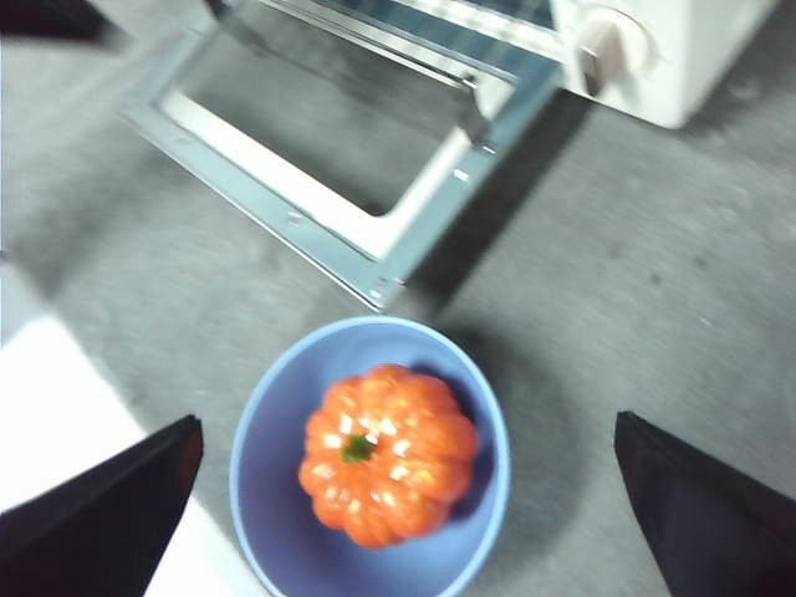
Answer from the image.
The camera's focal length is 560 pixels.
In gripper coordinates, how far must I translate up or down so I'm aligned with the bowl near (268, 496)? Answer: 12.1 cm down
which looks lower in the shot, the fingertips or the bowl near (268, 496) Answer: the bowl near (268, 496)
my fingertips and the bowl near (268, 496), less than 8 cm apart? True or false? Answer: false
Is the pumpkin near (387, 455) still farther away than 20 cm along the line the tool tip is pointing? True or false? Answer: false
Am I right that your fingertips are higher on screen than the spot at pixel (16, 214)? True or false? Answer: false
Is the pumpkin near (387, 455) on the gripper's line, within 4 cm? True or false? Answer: false
